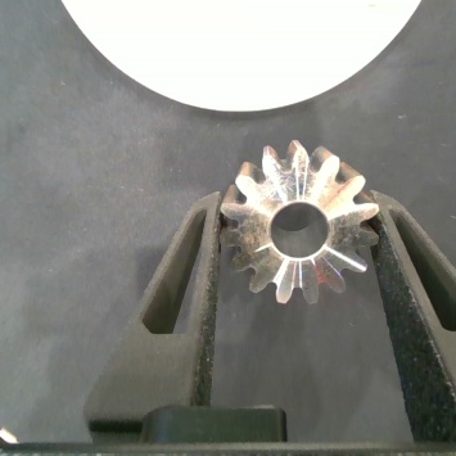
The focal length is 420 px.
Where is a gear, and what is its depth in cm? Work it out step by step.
Location: (296, 188)
Edge pixels: (226, 194), (358, 248)
Span in pixels = sqrt((358 - 226)^2 + (248 - 194)^2) = 143 px
Real span ≈ 3.8 cm
Depth = focal length * real span / span in pixels = 420 * 3.8 / 143 = 11.2 cm
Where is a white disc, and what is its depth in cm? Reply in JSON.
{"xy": [239, 52], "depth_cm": 14.2}
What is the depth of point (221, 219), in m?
0.11
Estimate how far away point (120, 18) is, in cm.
14.0
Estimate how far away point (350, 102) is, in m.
0.15
